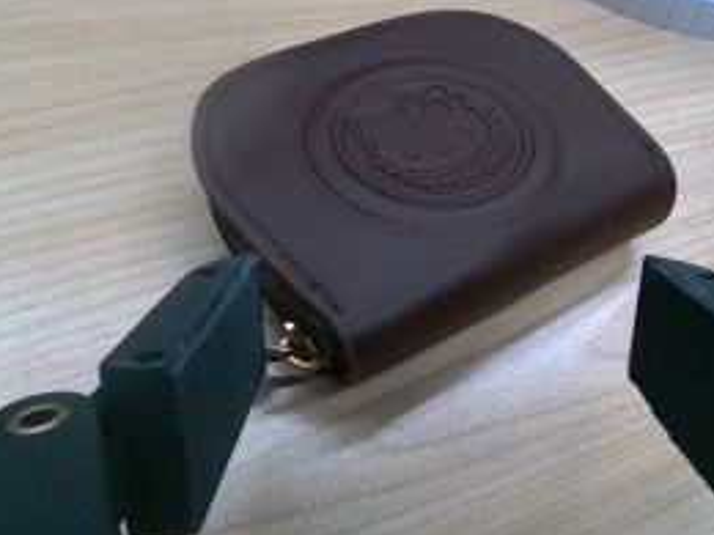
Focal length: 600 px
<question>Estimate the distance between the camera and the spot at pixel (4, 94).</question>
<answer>The depth is 177 millimeters.</answer>
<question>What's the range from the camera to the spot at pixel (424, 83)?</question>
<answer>It's 154 millimeters away.</answer>
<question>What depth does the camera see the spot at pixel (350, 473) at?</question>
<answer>It's roughly 121 millimeters from the lens.</answer>
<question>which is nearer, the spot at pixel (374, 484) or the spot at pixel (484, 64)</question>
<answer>The spot at pixel (374, 484) is closest.</answer>
